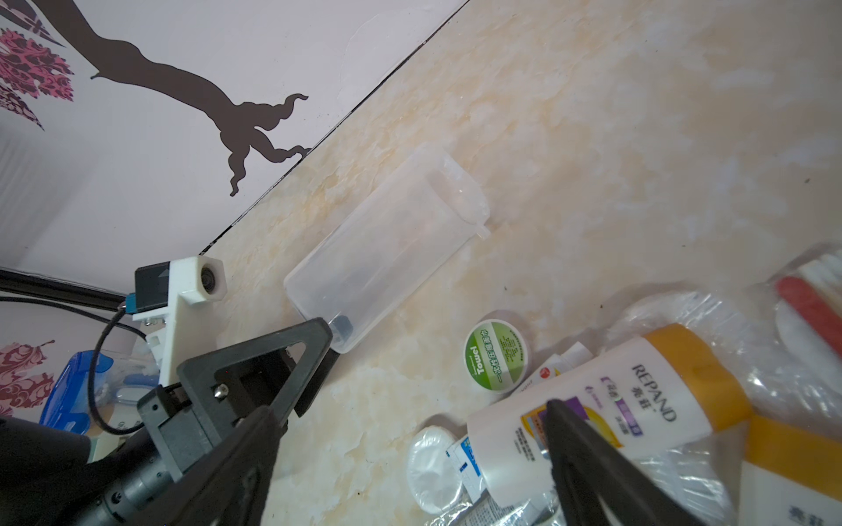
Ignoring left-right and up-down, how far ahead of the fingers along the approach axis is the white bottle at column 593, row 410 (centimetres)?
I'd say 3.7 centimetres.
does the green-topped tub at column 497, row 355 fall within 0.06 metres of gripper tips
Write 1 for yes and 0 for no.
0
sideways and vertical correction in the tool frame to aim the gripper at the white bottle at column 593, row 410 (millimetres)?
The in-plane displacement from the gripper axis to the white bottle at column 593, row 410 amounts to 90 millimetres to the right and 43 millimetres down.
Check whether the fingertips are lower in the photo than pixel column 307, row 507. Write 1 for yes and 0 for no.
0.
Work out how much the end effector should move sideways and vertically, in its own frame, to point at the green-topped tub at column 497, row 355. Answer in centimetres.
The in-plane displacement from the gripper axis to the green-topped tub at column 497, row 355 amounts to 6.1 centimetres to the right and 6.8 centimetres down.
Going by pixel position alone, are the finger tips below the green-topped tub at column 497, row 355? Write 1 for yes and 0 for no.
1.
